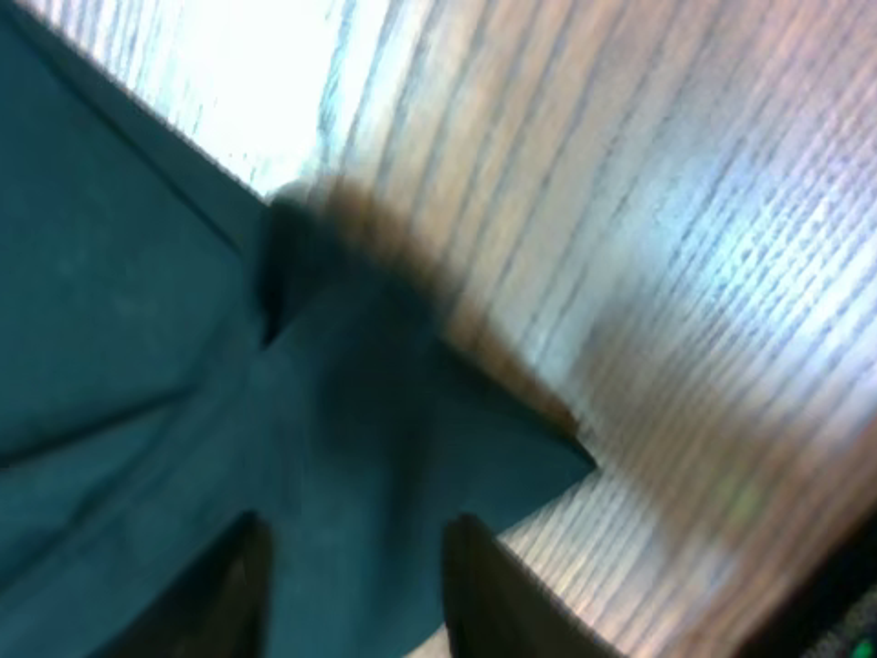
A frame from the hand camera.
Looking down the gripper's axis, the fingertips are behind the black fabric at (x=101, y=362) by 9.8 cm.
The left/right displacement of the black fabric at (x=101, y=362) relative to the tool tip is 8.3 cm left.
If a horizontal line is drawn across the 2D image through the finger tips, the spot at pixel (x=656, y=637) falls below it.
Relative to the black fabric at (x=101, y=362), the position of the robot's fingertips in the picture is lower.
